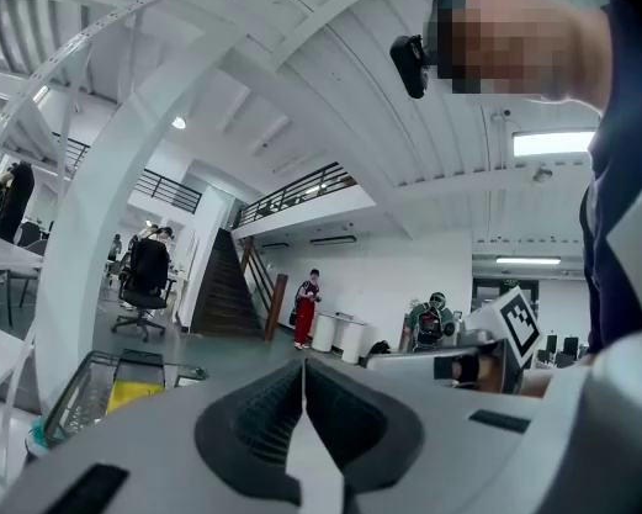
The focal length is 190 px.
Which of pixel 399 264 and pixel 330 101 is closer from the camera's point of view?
pixel 330 101

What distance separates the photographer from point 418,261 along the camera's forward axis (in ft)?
10.49

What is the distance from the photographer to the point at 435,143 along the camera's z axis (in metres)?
1.64

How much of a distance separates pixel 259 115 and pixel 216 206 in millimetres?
3271

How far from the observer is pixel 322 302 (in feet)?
13.39

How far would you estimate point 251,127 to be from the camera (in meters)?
4.65

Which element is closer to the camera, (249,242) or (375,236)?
(375,236)

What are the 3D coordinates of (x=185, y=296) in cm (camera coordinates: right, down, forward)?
(-211.2, 60.1, 243.6)

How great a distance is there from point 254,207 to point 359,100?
5154 millimetres

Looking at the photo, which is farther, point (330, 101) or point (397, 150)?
point (397, 150)

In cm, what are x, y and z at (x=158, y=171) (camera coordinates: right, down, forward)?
(-506.9, -281.5, 440.5)

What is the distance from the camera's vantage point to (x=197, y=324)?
91.62 inches

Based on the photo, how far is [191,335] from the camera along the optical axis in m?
2.15

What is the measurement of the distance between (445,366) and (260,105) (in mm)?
5688

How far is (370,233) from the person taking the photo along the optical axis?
398.3 centimetres

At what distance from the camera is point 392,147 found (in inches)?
73.49

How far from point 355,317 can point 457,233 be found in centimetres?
243.5
